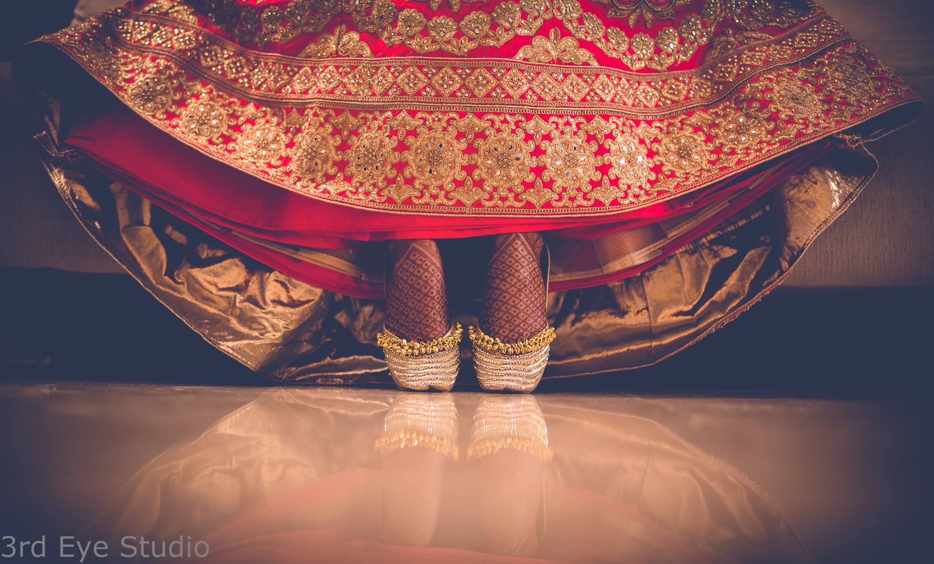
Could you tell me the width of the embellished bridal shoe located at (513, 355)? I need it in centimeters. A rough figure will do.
9 centimeters

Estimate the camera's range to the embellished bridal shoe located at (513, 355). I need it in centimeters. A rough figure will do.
71 centimeters

